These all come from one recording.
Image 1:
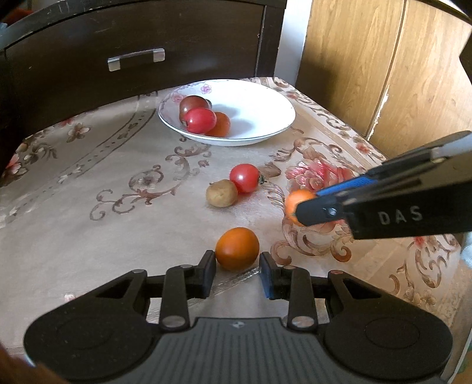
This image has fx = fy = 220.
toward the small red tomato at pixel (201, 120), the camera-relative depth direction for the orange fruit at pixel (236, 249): farther
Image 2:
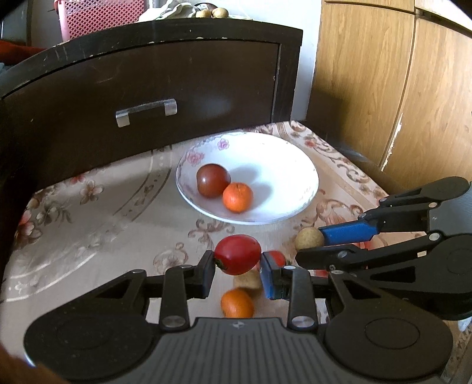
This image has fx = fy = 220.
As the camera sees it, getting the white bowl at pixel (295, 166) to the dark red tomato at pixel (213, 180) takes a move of 111 millimetres to the left, 28 millimetres down and 52 millimetres back.
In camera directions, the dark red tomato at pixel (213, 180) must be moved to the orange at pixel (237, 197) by 28 millimetres to the right, 20 millimetres down and 9 millimetres back.
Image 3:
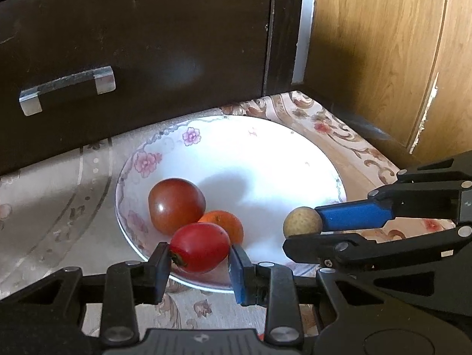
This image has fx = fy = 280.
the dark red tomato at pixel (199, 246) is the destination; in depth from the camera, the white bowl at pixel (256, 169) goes closer
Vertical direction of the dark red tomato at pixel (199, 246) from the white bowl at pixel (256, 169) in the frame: down
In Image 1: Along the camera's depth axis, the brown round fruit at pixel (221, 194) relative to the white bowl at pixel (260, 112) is closer.
